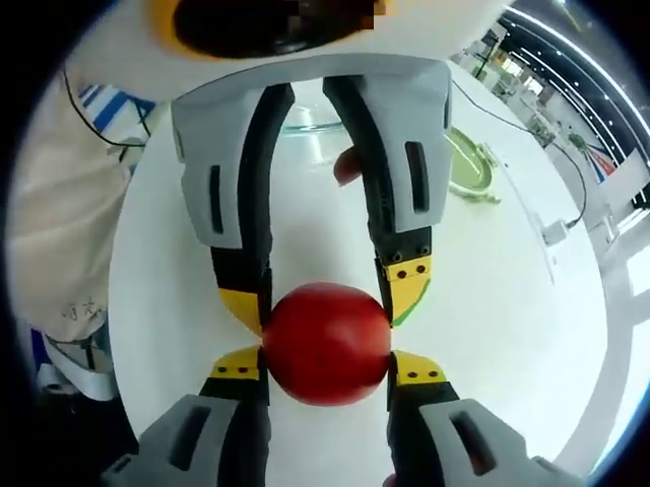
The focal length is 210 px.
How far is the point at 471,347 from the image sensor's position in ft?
0.510

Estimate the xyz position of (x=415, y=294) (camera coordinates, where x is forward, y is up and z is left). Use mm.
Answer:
(105, -23, -40)

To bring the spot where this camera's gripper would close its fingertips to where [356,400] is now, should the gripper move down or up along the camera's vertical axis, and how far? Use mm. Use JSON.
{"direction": "down", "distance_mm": 19}

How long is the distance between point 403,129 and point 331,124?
0.314 feet

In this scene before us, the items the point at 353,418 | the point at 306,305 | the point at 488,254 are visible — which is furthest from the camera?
the point at 488,254

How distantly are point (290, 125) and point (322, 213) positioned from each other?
133 millimetres

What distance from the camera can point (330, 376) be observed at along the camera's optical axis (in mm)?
82

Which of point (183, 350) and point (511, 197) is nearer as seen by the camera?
point (183, 350)

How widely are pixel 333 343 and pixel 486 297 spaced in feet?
0.594

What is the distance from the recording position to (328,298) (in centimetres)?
9.8

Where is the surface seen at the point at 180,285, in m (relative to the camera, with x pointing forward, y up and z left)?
(0.132, -0.027, 0.122)

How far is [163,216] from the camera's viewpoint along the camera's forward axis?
0.149 metres

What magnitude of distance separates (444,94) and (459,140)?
30.4 cm

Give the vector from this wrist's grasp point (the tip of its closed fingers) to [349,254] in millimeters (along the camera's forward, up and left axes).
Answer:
(42, 52, 2)

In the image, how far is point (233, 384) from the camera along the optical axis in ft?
0.212

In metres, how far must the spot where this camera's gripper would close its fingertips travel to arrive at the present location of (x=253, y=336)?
0.070

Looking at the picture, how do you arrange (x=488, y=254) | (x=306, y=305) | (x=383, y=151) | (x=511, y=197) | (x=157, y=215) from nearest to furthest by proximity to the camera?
(x=383, y=151) < (x=306, y=305) < (x=157, y=215) < (x=488, y=254) < (x=511, y=197)

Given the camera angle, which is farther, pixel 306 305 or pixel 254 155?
pixel 306 305

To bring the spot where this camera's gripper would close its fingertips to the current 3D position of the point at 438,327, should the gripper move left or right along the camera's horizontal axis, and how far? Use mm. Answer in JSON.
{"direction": "right", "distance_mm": 73}

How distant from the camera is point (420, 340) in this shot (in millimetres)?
151

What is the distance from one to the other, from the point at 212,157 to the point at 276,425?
6.37 inches

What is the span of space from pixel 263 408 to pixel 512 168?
0.512 meters

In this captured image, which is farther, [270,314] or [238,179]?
[270,314]

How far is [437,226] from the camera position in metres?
0.199

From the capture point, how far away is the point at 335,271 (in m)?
0.162

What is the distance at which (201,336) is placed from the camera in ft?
0.402

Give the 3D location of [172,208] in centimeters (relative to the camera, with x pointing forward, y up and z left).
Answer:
(15.4, 3.9, 15.4)
